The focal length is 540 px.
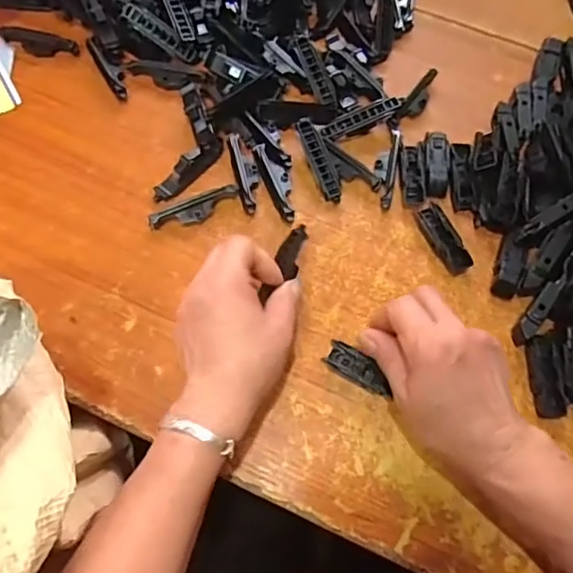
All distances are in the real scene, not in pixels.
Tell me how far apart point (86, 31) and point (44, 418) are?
1.401 feet

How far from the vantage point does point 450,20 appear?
22.45 inches

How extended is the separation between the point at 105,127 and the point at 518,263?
15.24 inches

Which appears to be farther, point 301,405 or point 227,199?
point 227,199

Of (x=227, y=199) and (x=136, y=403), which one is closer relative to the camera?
(x=136, y=403)

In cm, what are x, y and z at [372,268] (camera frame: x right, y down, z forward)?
(7.3, -1.5, 45.8)

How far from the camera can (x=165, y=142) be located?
50.1cm

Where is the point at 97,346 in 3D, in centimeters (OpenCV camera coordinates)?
(-15.0, 4.8, 42.9)

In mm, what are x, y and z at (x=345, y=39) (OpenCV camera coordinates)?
(59, -250, 545)

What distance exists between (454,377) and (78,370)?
0.280m

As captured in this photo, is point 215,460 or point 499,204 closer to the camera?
point 215,460

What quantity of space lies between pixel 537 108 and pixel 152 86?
364mm

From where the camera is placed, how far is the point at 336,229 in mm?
472

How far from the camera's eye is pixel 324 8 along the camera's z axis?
0.545 meters

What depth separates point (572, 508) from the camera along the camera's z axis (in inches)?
12.54

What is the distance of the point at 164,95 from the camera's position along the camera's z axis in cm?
52.1

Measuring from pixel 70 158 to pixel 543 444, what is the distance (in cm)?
44.3

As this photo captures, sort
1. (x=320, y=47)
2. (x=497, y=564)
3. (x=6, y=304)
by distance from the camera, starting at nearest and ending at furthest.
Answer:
(x=6, y=304), (x=497, y=564), (x=320, y=47)

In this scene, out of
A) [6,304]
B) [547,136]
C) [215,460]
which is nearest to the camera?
[6,304]

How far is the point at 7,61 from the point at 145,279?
275 millimetres

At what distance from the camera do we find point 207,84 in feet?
1.687

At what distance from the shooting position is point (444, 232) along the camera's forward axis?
45.9 cm

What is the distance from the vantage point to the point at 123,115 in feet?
1.674
